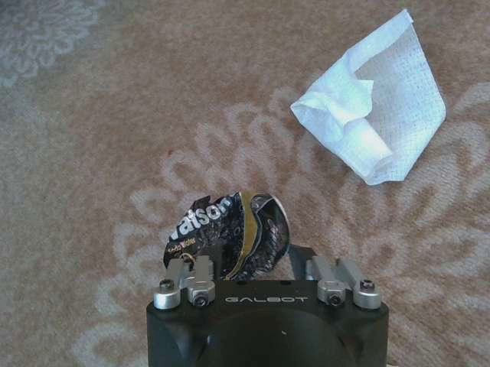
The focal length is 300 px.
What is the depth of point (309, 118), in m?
0.27
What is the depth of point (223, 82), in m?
0.34
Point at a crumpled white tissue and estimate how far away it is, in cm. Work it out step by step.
Pixel: (375, 123)
Edges: (335, 154), (427, 62)
Size in pixels = √((427 − 335)² + (154 − 62)²) = 130 px
Real size ≈ 10.3 cm
Depth = focal length × real size ÷ size in pixels = 300 × 10.3 ÷ 130 = 23.8 cm
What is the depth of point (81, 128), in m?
0.37
